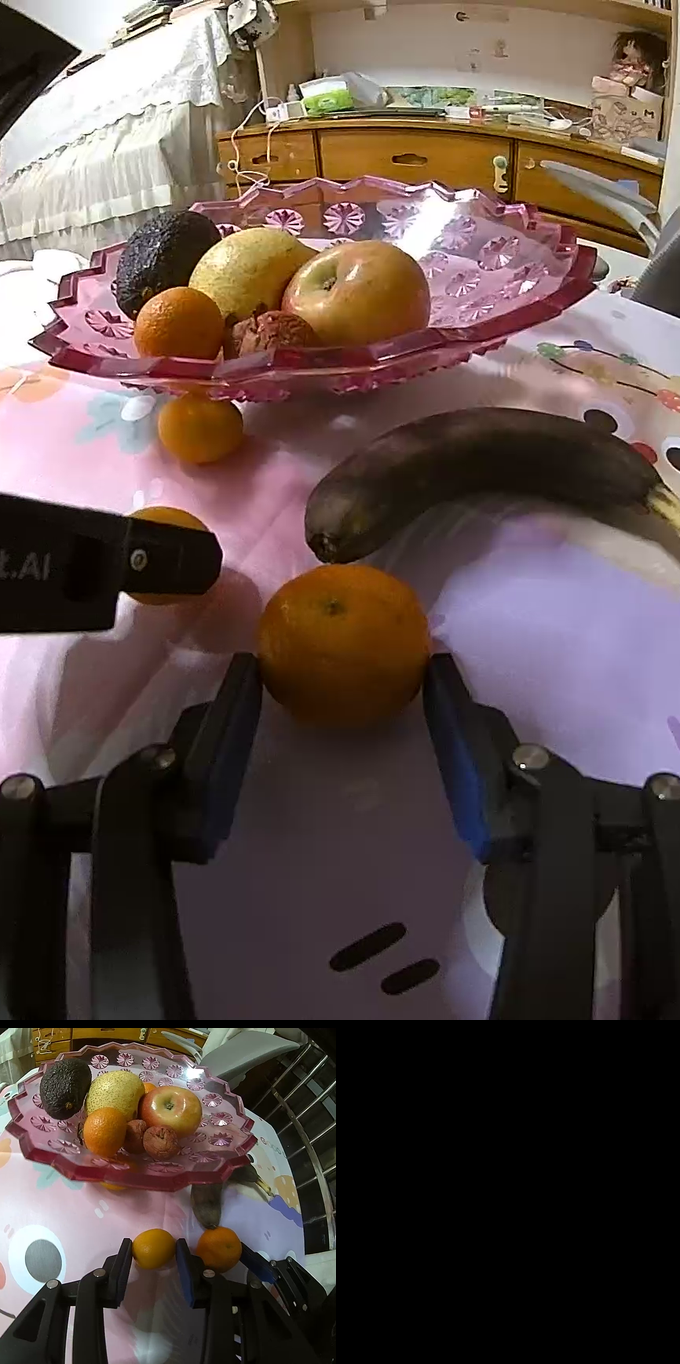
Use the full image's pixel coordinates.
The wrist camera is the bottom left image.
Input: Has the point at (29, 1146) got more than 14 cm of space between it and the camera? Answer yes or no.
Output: No
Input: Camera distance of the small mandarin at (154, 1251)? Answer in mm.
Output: Around 108 mm
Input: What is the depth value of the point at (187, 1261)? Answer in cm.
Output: Around 8.9 cm
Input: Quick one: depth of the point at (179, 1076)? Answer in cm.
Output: Around 20.9 cm
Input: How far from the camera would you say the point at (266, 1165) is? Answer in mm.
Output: Around 262 mm
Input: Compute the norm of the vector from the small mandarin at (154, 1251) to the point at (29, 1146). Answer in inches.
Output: Around 4.4 in
